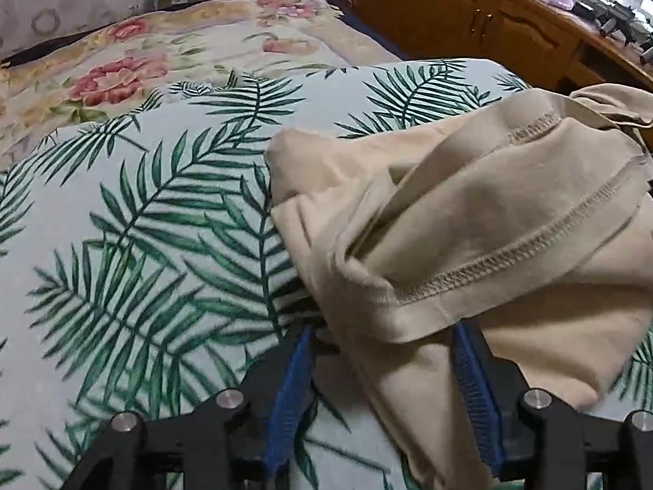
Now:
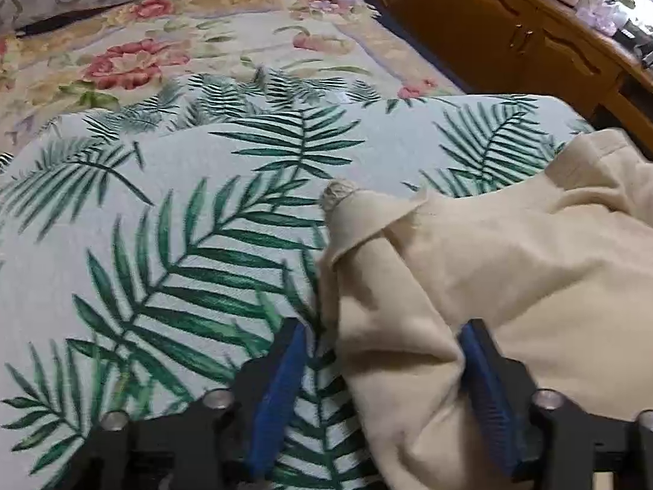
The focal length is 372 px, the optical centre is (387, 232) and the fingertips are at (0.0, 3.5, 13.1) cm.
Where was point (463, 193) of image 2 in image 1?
[386, 128]
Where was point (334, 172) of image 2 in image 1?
[281, 120]
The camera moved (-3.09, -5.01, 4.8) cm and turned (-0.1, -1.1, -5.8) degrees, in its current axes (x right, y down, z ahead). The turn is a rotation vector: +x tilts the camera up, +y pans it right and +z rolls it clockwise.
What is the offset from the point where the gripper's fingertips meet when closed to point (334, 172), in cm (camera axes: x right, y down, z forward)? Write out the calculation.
Same point in image 1: (281, 120)
Lens distortion: too large to triangulate
Estimated depth ≈ 17.8 cm
Right of the camera = (x - centre x) * depth / focal length = (334 - 387) * 17.8 / 372 = -2.5 cm
Down from the camera = (y - centre y) * depth / focal length = (172 - 232) * 17.8 / 372 = -2.9 cm
Offset = (right, down, depth) - fingertips = (-2.5, -2.9, 17.8) - (0.0, 3.5, 13.1) = (-2.5, -6.4, 4.7) cm
If I closed now, would that point be between the fingertips? no
